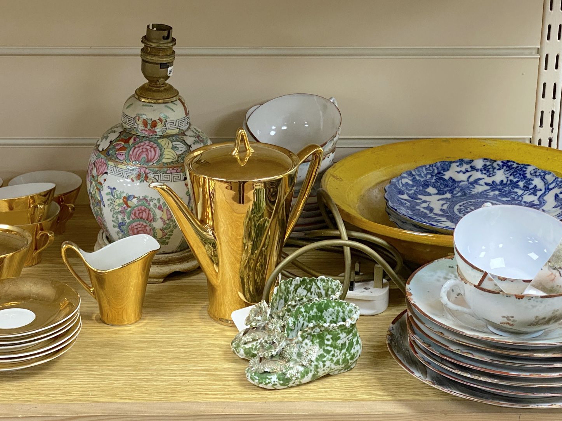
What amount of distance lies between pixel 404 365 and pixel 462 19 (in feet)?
1.93

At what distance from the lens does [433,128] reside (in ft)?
3.72

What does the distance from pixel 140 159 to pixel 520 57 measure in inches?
23.7

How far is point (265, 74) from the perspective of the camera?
3.58ft

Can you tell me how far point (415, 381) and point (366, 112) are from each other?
0.52 m

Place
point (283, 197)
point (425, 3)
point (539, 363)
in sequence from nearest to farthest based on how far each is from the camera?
point (539, 363), point (283, 197), point (425, 3)

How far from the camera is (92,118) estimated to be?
43.7 inches

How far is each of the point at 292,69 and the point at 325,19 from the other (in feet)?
0.29

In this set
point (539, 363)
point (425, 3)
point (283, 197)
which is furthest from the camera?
point (425, 3)

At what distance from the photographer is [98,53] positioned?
1069mm

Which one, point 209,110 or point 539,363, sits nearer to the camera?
point 539,363

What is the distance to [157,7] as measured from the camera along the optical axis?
104 cm

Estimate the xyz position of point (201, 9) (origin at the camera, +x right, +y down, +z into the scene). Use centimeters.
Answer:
(-12, -30, 105)

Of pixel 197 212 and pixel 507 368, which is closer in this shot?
pixel 507 368

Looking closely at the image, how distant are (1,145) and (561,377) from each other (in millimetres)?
880

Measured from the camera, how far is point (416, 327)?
27.8 inches

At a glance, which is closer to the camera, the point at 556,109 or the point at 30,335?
the point at 30,335

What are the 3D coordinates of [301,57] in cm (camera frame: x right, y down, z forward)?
(3, -23, 108)

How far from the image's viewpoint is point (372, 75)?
1.10 meters

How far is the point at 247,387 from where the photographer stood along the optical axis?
2.32 feet

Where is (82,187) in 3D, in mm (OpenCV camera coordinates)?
(-326, -38, 1165)

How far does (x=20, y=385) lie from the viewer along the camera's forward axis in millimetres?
703

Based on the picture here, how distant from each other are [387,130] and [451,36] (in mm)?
172
